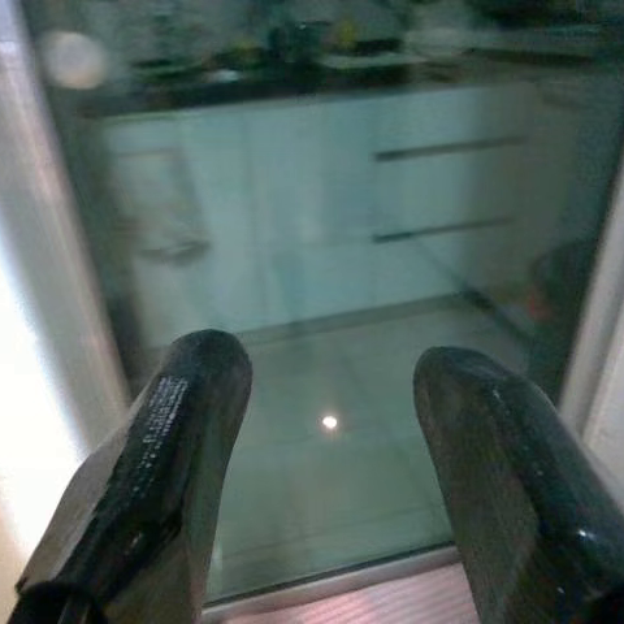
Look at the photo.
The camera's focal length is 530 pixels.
What's the grasp width for the round knob seen at (x=72, y=59) in centimeters? Number only. -> 5.2
